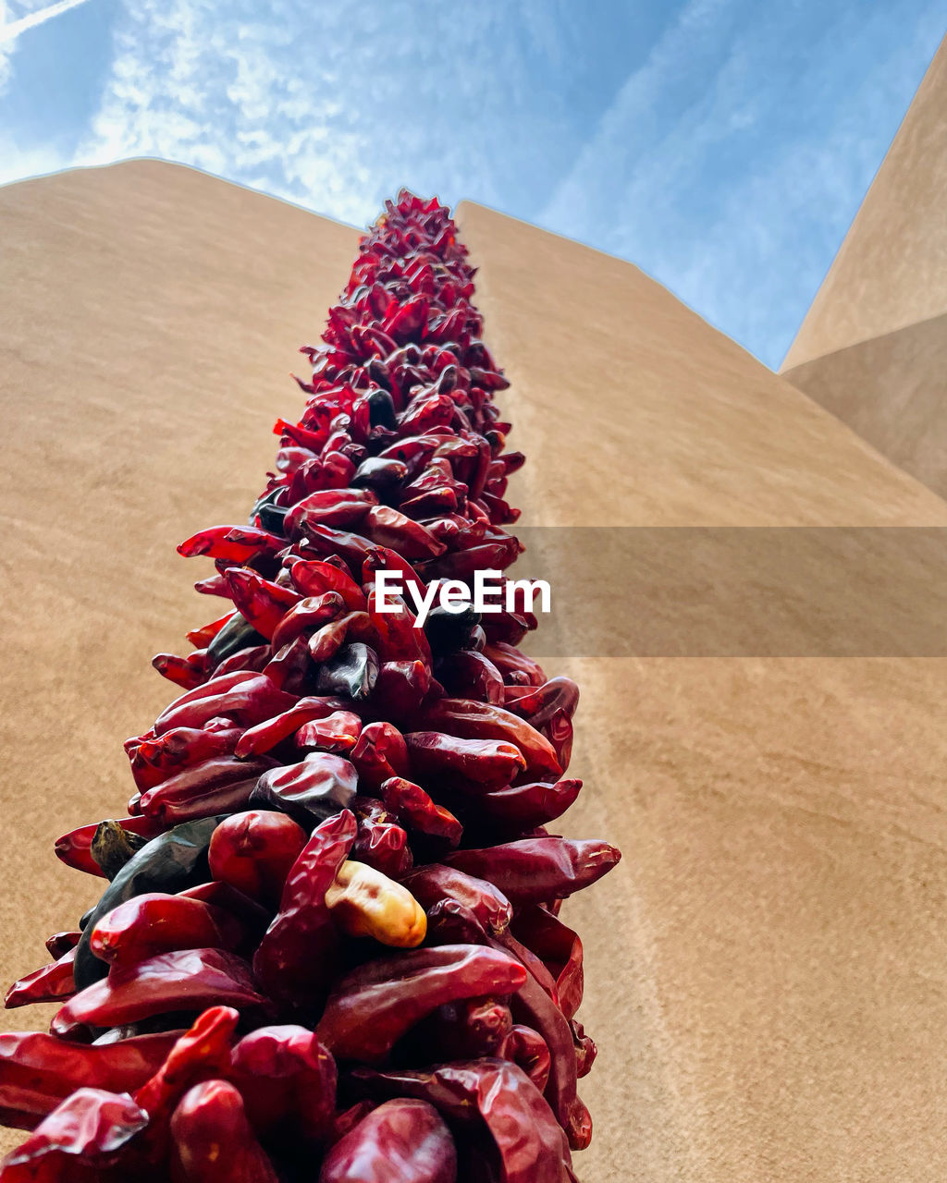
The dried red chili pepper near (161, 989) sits 46.1 centimetres from the camera.
